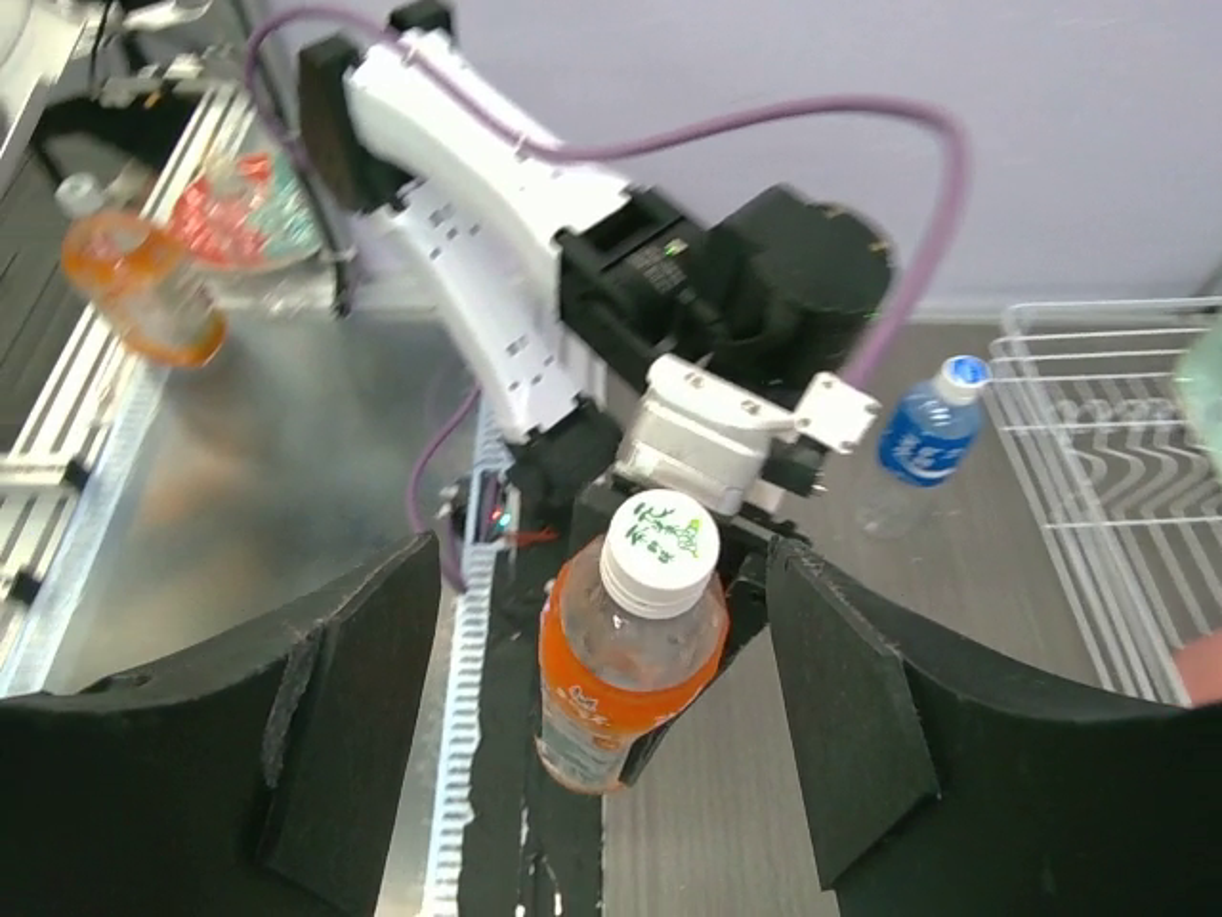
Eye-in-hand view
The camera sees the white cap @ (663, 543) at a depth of eight inches.
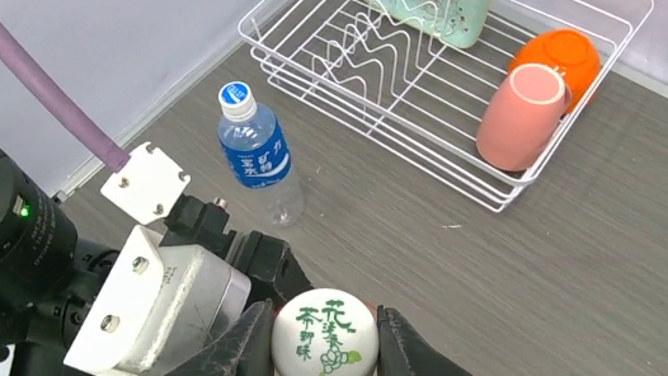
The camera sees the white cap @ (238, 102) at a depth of seventeen inches.
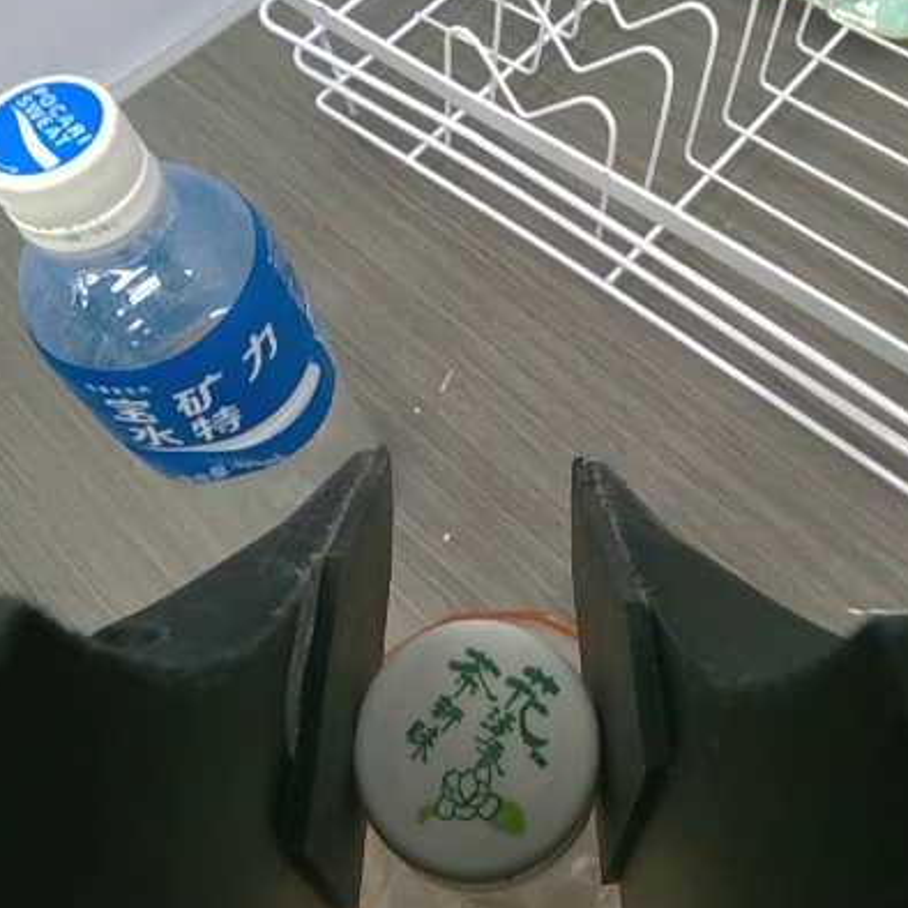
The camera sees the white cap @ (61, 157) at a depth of seven inches.
